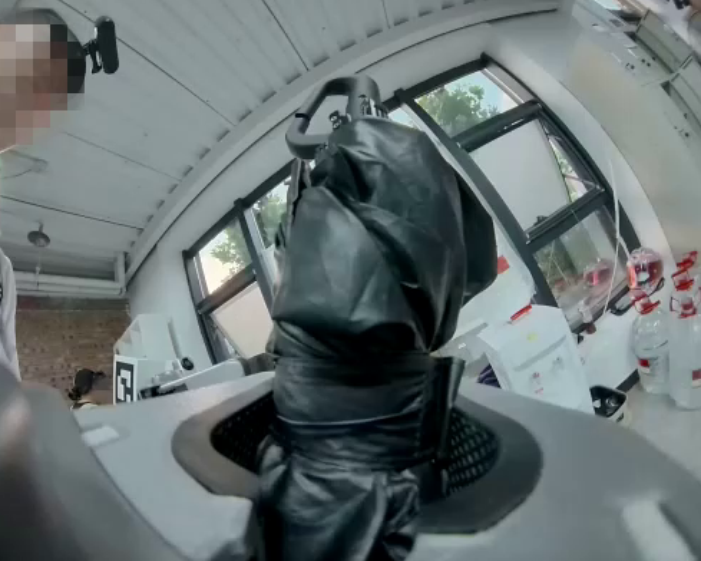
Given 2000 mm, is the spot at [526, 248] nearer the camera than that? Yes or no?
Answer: yes
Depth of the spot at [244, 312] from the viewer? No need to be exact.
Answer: 196 cm
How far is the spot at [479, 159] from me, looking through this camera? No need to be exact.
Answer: 133 cm
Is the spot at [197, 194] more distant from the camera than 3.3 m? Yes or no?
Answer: no
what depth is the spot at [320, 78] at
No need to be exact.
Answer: 121 cm
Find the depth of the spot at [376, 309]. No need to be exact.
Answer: 7 cm
